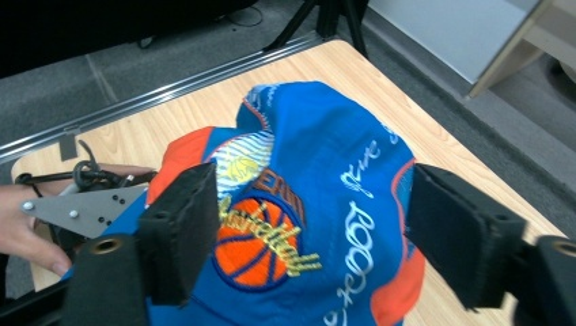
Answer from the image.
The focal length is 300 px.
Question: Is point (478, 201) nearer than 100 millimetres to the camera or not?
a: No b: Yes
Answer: b

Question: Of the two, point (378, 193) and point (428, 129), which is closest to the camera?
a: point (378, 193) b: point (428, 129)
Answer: a

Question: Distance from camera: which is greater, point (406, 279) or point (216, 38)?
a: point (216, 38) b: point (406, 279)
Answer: a

